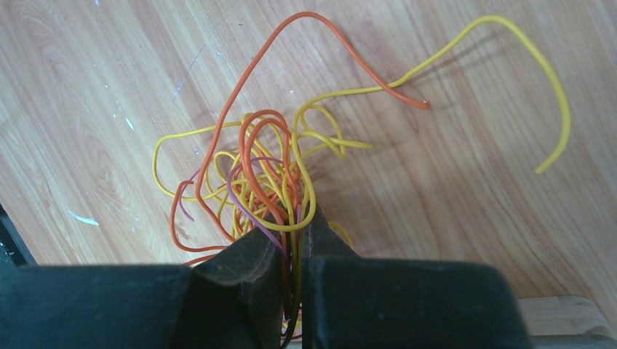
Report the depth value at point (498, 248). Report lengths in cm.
13.0 centimeters
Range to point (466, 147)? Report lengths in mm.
124 millimeters
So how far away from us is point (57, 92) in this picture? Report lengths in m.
0.216 meters
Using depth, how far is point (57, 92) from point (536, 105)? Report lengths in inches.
11.0 inches
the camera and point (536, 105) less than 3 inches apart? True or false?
false
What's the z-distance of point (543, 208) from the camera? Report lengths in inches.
4.7 inches
